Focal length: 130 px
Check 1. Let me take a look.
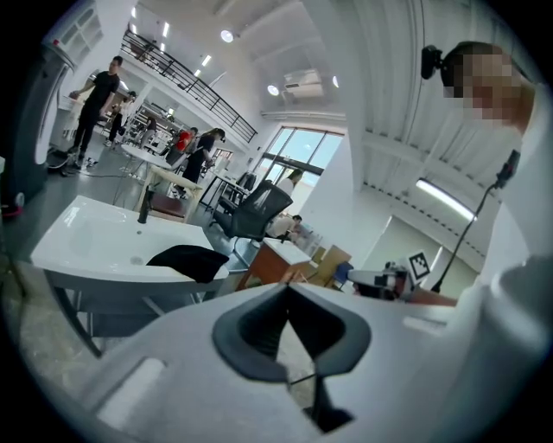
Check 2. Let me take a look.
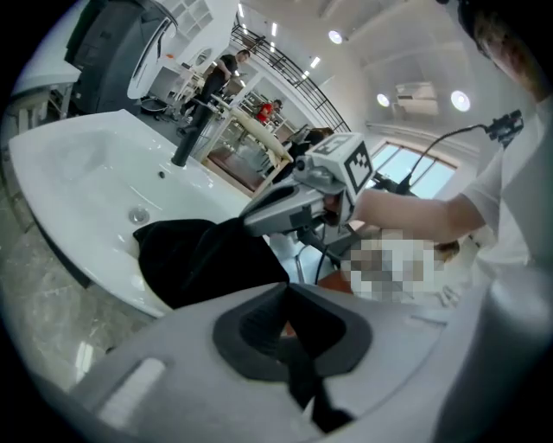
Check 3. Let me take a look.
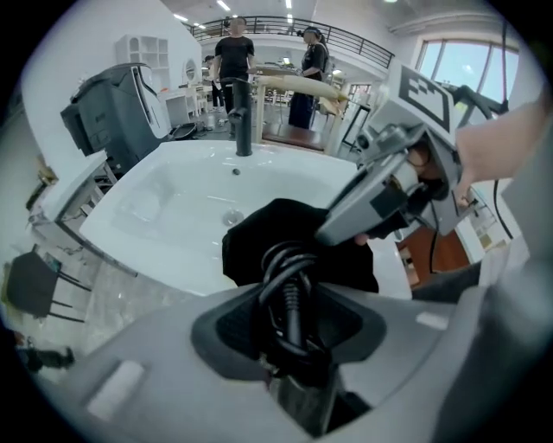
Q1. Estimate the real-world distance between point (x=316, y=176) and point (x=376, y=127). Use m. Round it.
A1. 0.2m.

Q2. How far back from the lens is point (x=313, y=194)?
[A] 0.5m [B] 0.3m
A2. B

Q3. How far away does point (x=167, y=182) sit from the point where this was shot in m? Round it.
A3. 0.3m.

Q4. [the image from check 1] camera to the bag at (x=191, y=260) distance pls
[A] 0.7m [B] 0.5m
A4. B

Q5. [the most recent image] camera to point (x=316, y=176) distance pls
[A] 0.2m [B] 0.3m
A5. B

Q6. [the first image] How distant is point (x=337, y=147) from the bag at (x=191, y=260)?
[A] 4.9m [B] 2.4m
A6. A

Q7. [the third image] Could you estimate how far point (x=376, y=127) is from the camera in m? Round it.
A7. 0.1m.

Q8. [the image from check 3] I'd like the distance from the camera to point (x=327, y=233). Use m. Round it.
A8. 0.1m.

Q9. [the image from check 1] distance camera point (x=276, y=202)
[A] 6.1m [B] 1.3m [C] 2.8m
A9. B

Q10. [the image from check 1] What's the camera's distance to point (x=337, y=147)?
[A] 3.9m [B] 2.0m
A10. A

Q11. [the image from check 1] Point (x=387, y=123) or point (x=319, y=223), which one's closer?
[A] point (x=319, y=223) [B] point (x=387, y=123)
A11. B

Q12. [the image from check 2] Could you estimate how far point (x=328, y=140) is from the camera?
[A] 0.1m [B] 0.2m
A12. B

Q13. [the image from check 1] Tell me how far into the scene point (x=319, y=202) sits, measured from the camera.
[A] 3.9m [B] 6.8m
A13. A

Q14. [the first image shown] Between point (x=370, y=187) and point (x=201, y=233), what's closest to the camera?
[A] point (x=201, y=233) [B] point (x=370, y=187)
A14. A

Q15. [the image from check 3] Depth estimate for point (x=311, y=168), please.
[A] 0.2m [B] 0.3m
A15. B

